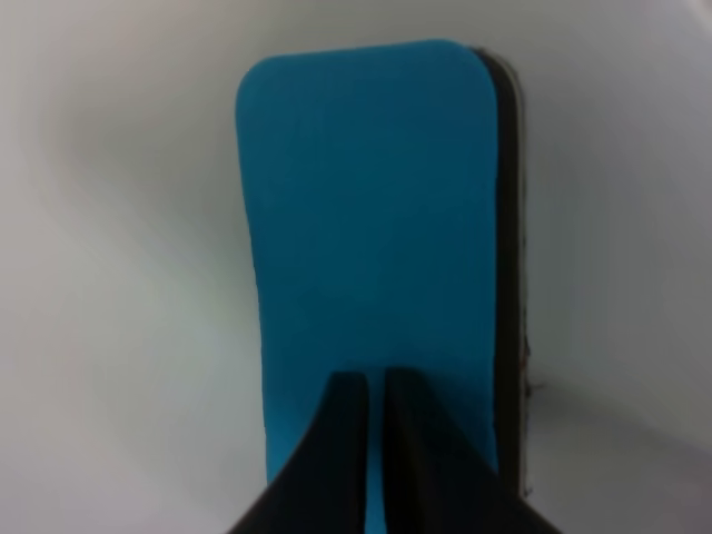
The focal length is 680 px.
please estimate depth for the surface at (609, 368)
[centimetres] around 12.0 centimetres
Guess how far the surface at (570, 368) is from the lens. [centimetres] around 12.3 centimetres
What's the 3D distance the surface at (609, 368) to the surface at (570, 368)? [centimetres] around 0.7 centimetres
